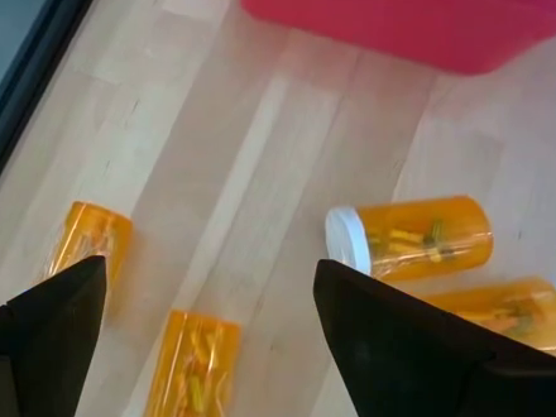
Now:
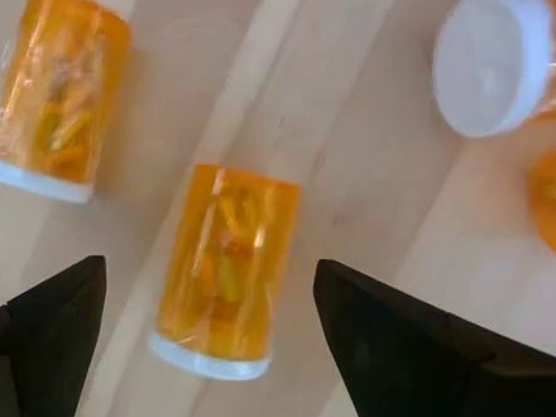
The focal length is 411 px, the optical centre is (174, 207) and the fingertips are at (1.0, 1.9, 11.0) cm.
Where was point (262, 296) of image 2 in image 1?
[214, 406]
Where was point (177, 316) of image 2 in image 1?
out of view
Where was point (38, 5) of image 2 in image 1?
[76, 212]
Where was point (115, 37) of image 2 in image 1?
[122, 229]
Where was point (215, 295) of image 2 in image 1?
[185, 405]
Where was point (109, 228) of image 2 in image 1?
[114, 353]
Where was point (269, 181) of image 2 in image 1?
[221, 322]
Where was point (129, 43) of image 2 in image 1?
[131, 231]
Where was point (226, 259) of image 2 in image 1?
[191, 377]
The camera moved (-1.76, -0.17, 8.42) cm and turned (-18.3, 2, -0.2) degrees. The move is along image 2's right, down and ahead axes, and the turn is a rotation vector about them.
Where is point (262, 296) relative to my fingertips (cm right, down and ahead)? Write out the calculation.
Same point in image 1: (214, 406)
Lens distortion: small
Without the rotation = (214, 406) rotated by (18.3, -2, 0.2) degrees = (196, 261)
Disparity in x = 196 − 262 = -66 px
Pixels from centre = 196 − 174 = 22 px
Depth = (focal length × move right − pixels from centre × move ahead) / disparity = (411 × (-1.76) − 22 × 8.42) / (-66) = (-723.36 − 185.24) / (-66) = -908.6 / (-66) = 13.8 cm
Right of the camera = (x − centre x) × depth / focal length = (262 − 174) × 13.8 / 411 = 3.0 cm
Down from the camera = (y − centre y) × depth / focal length = (296 − 207) × 13.8 / 411 = 3.0 cm
Offset = (right, down, depth) − fingertips = (3.0, 3.0, 13.8) − (1.0, 1.9, 11.0) = (2.0, 1.1, 2.8) cm
Between the fingers? no
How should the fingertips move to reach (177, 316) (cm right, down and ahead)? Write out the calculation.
Same point in image 1: out of view, so can't triangulate
Depth by eye ≈ 14.3 cm
Right of the camera = (x − centre x) × depth / focal length = (177 − 174) × 14.3 / 411 = 0.1 cm
Down from the camera = (y − centre y) × depth / focal length = (316 − 207) × 14.3 / 411 = 3.8 cm
Offset = (right, down, depth) − fingertips = (0.1, 3.8, 14.3) − (1.0, 1.9, 11.0) = (-0.9, 1.9, 3.3) cm
Between the fingers? no
